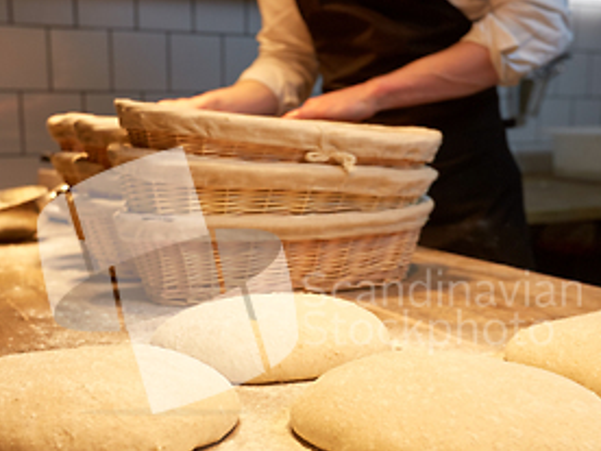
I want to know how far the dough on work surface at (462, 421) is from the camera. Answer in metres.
0.693 metres
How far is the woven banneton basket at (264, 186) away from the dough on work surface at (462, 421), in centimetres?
35.3 centimetres
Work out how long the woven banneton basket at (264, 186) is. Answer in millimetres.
282 millimetres
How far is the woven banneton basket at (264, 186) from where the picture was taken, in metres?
0.962 metres
